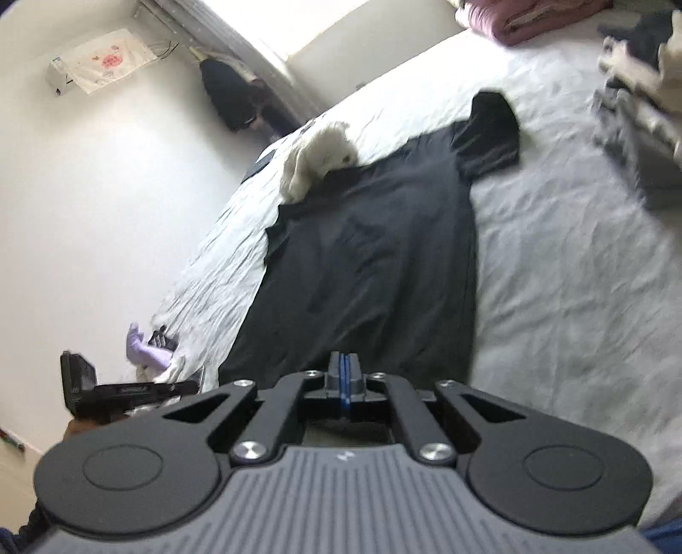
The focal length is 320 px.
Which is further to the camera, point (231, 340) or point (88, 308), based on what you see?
point (88, 308)

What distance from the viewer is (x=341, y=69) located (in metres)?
2.230

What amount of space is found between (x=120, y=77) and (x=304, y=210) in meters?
2.261

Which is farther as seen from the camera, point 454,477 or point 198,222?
point 198,222

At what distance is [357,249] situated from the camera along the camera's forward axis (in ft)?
1.454

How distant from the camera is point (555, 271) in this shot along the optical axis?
218mm

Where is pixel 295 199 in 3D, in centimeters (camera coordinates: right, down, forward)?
(-11.8, -21.4, 78.2)

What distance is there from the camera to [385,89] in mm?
1051

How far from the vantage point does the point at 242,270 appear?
74.2cm

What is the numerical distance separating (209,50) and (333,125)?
255.8 cm

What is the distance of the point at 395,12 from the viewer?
5.648 feet

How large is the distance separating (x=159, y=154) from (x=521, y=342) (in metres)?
2.453

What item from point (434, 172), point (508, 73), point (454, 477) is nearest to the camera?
point (454, 477)

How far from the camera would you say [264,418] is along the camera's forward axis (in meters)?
0.073

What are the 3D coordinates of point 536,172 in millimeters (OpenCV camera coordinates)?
(220, -127, 298)

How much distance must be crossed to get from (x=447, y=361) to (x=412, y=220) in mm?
210

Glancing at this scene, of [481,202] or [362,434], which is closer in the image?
[362,434]

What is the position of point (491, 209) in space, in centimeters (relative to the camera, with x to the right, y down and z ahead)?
(16.3, -8.2, 31.5)

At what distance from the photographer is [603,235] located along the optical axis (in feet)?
0.651

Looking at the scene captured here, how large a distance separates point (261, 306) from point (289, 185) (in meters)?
0.428

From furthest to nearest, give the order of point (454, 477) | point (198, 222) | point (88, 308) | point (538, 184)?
point (198, 222), point (88, 308), point (538, 184), point (454, 477)

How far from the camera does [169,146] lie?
77.93 inches

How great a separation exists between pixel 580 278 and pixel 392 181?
363mm
